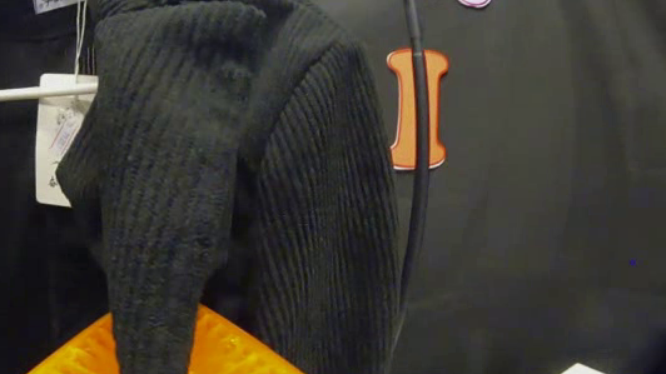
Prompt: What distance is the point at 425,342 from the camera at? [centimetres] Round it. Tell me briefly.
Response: 95 cm.

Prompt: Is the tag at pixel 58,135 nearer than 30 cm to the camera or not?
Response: yes

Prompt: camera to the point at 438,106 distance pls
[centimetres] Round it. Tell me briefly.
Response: Estimated at 90 cm.

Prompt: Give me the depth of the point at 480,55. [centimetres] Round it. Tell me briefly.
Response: That's 91 cm.

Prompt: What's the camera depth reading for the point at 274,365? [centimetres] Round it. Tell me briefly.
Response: Somewhere near 10 cm.

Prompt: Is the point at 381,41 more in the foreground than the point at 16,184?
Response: no

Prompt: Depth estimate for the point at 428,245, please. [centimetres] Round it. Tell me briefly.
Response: Maybe 92 cm.

